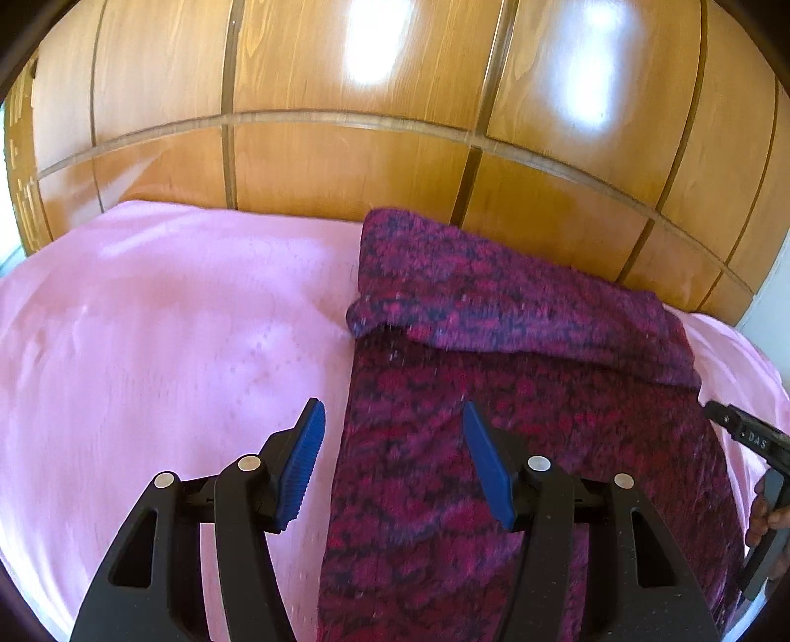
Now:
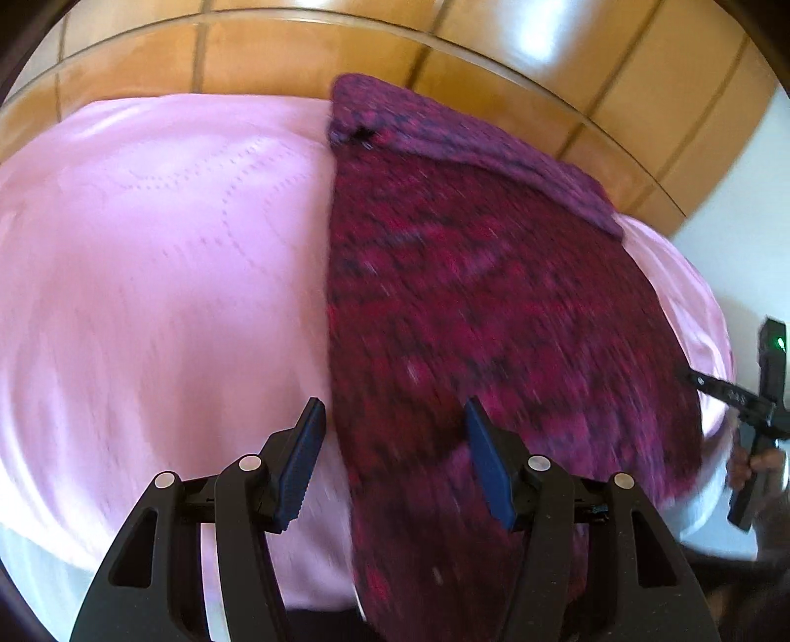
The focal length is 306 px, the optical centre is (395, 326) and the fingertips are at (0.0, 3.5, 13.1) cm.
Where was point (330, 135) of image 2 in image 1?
[351, 325]
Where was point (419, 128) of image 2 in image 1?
[459, 320]
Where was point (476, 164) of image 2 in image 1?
[534, 349]
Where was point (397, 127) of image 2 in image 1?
[431, 322]
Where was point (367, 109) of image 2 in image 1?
[391, 296]
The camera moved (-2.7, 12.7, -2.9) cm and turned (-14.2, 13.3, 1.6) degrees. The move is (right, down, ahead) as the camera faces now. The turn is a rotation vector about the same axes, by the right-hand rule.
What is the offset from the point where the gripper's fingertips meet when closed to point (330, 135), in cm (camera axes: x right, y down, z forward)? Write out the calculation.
Match in image 1: (351, 325)
Lens distortion: too large to triangulate
Depth ~ 24.5 cm
Right of the camera ~ -6.2 cm
Down from the camera ~ -18.2 cm
From the fingertips = (right, down, depth) - fingertips = (-6.2, -18.2, 24.5) - (0.0, 3.5, 13.1) = (-6.2, -21.7, 11.4) cm
If I closed now, would that point be between the fingertips? no
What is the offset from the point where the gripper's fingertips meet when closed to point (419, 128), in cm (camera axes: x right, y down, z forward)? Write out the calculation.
Match in image 1: (459, 320)
Lens distortion: too large to triangulate
Depth ~ 23.8 cm
Right of the camera ~ 2.2 cm
Down from the camera ~ -18.3 cm
From the fingertips = (right, down, depth) - fingertips = (2.2, -18.3, 23.8) - (0.0, 3.5, 13.1) = (2.2, -21.8, 10.7) cm
If I closed now, would that point be between the fingertips? no
